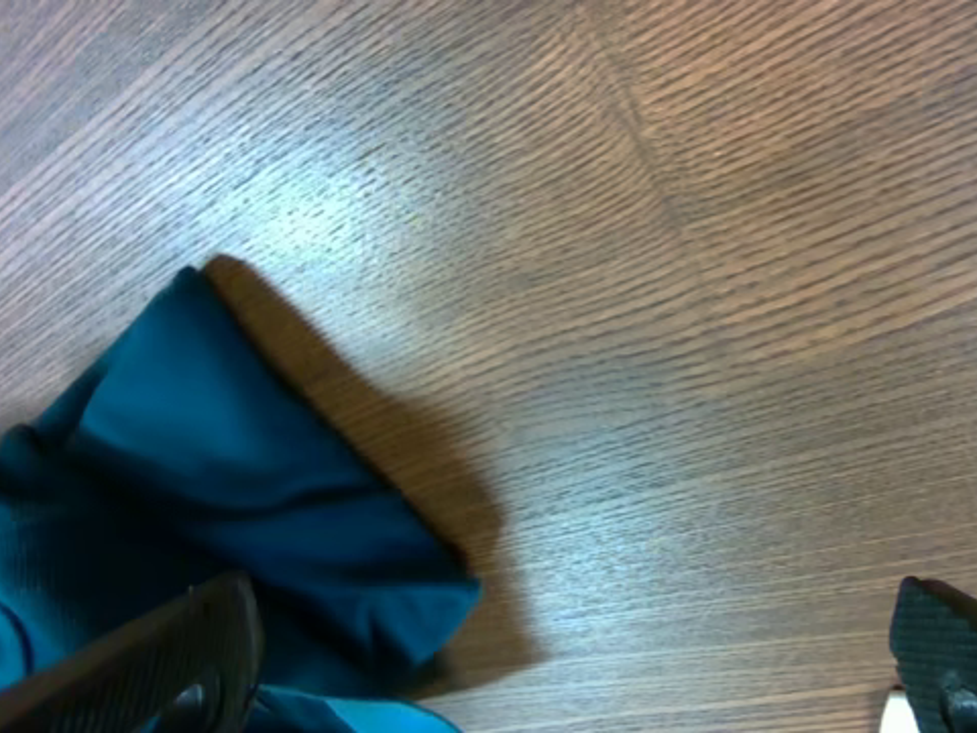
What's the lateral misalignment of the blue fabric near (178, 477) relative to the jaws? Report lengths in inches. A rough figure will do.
Left: 6 inches
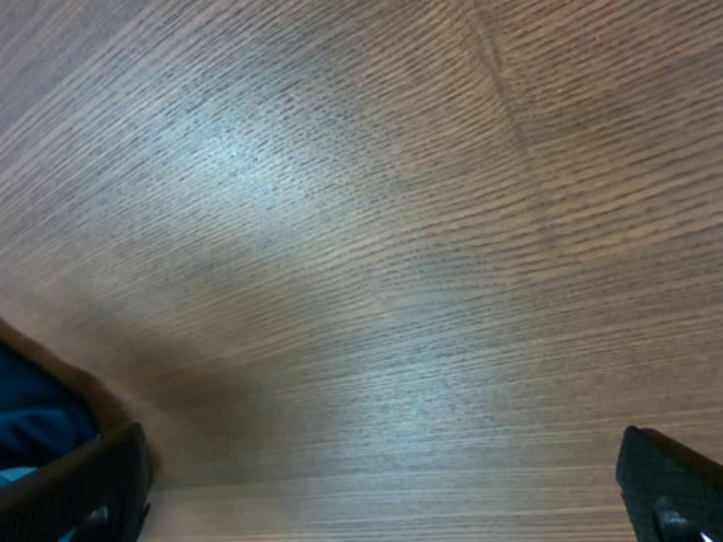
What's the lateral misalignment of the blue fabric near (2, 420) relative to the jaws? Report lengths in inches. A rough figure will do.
Left: 10 inches
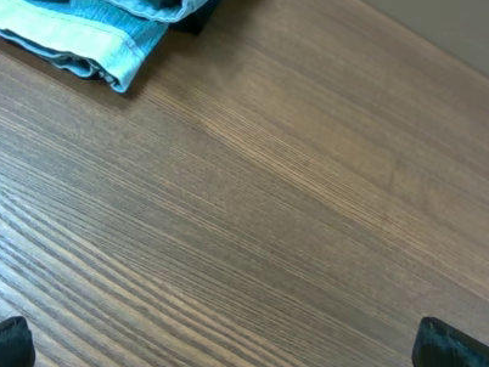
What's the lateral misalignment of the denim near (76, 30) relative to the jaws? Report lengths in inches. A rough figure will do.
Left: 4 inches
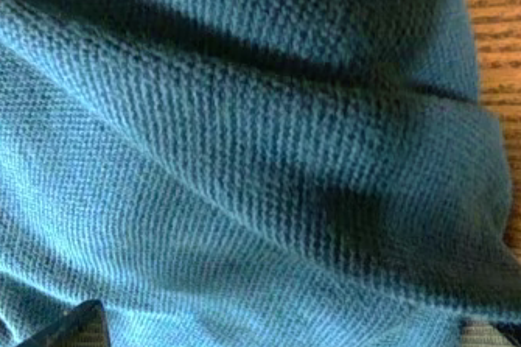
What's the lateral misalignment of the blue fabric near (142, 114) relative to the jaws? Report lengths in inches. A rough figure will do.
Left: 1 inch
